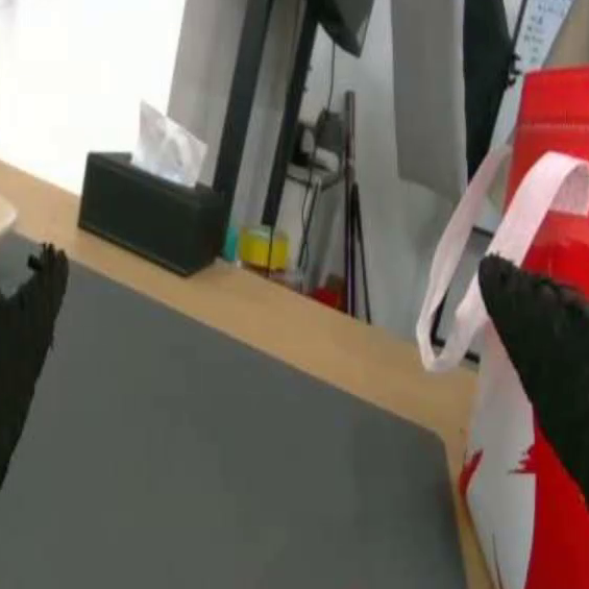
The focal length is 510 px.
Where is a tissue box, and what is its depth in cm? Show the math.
Location: (170, 223)
Opposite edges: (84, 184), (221, 242)
Span in the image = √((221 - 84)² + (242 - 184)²) = 149 px
Actual span ≈ 23.0 cm
Distance = focal length × actual span / span in the image = 510 × 23.0 / 149 = 78.7 cm
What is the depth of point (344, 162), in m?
2.789
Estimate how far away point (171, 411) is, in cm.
46.3
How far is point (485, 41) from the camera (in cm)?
165.6
